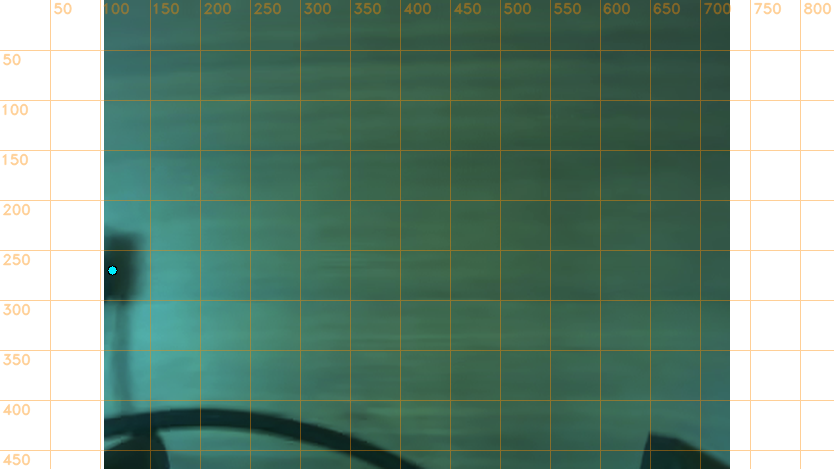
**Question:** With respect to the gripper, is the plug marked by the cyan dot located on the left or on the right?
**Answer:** left

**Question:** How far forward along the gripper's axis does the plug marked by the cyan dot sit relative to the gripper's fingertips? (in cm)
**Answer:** 11.6 centimetres

